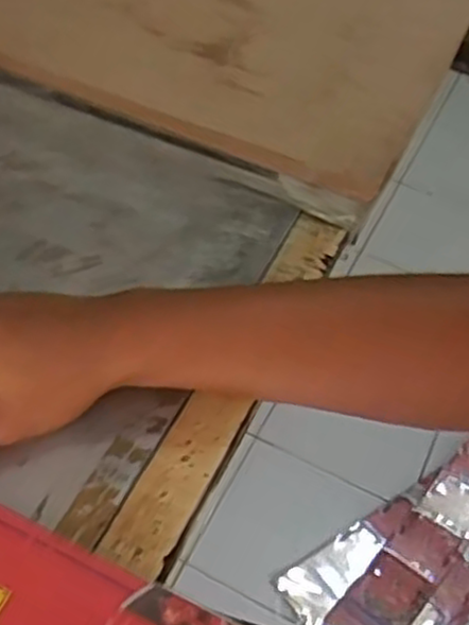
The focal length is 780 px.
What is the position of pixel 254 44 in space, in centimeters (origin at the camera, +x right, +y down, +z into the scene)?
(1.3, -22.7, 69.8)

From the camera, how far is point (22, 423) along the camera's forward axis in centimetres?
39.2

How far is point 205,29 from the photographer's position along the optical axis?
70.0 cm

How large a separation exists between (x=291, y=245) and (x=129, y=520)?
0.238 m

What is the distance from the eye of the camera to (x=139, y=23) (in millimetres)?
697

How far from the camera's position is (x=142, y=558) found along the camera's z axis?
0.382m

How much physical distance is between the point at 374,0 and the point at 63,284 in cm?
48.4

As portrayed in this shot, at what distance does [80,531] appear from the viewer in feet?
1.233

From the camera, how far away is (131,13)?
27.94 inches

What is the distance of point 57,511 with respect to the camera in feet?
1.269

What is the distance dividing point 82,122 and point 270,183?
0.153 metres

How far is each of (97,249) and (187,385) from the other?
13.5 cm

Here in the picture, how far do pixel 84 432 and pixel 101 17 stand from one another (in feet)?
1.382

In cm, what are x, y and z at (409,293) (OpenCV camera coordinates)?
(9.7, -1.0, 47.1)

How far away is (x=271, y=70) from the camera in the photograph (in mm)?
663

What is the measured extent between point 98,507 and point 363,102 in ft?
1.377

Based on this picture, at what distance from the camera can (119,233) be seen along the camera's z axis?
0.525 metres

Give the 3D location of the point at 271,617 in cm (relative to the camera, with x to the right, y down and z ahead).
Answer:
(5.8, 50.8, 129.2)
